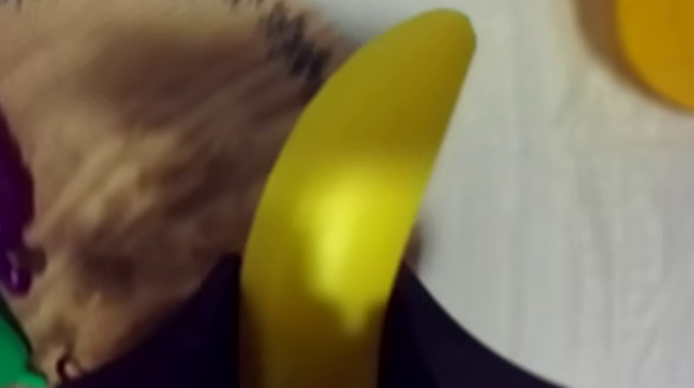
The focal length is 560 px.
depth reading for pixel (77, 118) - 24.6 cm.
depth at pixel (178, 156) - 25.2 cm.
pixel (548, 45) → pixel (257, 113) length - 15.2 cm.
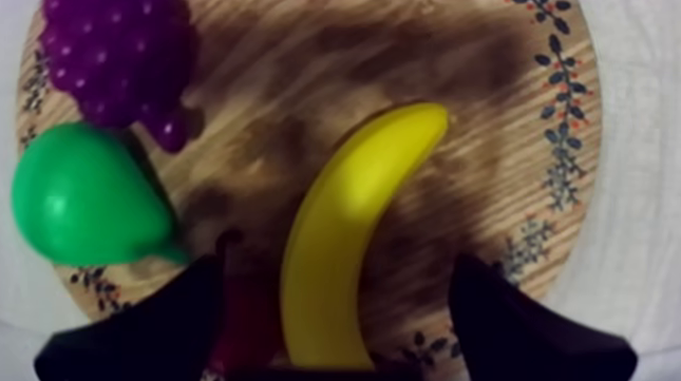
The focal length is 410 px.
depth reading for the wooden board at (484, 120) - 16.9 cm.
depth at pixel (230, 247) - 19.0 cm.
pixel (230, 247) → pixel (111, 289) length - 7.9 cm.
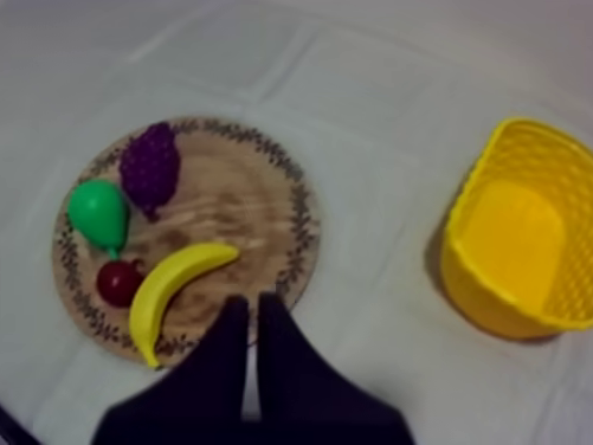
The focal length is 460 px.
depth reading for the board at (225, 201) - 51.4 cm.
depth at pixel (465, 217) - 49.6 cm.
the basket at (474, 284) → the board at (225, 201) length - 28.2 cm.
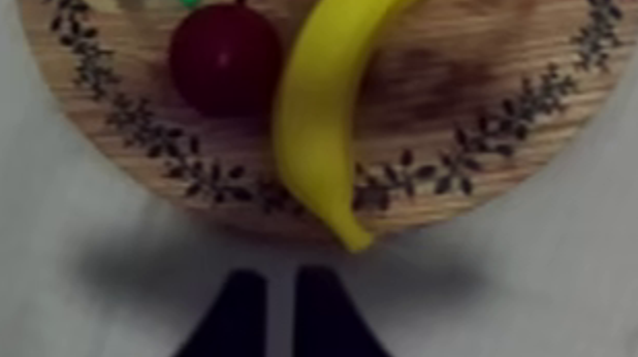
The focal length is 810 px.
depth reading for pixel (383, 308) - 35.3 cm.
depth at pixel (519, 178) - 33.6 cm.
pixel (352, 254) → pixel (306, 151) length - 6.1 cm.
